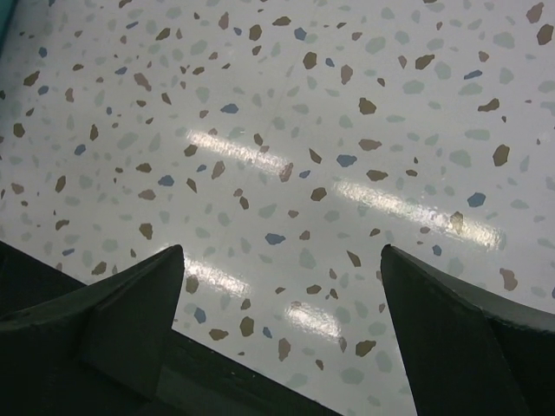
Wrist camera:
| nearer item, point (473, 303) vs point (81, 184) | point (473, 303) |
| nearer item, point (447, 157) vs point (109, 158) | point (447, 157) |
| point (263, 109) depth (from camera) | 35 centimetres |
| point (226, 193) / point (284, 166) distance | 6 centimetres |
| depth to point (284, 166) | 34 centimetres |
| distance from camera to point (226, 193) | 35 centimetres |
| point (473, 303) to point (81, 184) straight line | 41 centimetres |
